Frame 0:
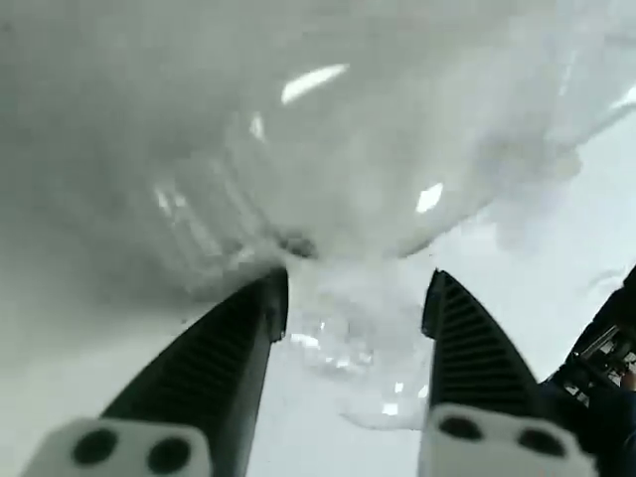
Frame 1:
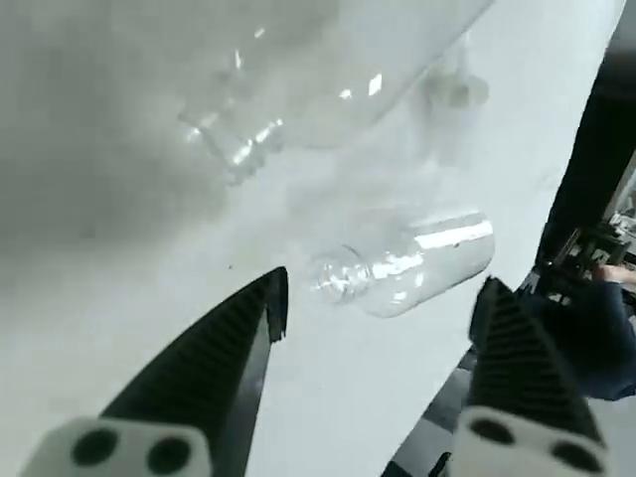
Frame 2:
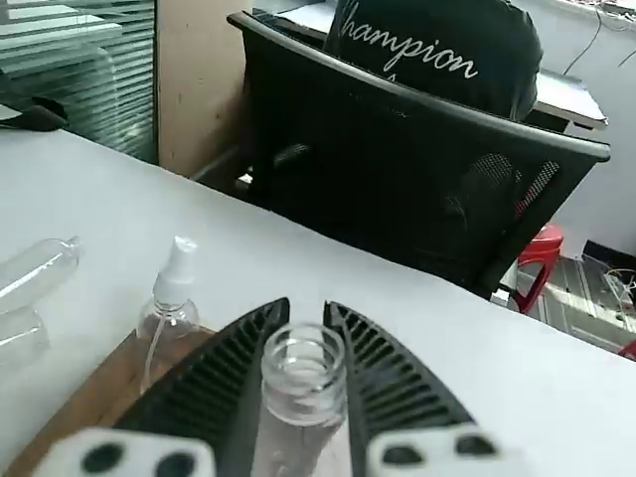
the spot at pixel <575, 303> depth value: 69.8 inches
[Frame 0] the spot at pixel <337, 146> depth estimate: 5.1 inches
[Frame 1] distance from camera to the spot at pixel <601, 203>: 68.6 inches
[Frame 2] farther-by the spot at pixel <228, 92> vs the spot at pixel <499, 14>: 26.2 inches
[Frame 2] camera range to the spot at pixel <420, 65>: 29.4 inches
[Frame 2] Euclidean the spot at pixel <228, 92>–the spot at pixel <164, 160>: 13.2 inches
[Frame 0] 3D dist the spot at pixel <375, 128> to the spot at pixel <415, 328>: 4.5 inches
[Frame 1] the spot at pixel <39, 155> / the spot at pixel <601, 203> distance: 78.6 inches
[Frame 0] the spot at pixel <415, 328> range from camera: 8.5 inches
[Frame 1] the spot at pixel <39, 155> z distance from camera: 3.6 inches
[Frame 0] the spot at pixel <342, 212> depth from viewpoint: 5.8 inches
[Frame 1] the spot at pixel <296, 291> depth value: 7.3 inches
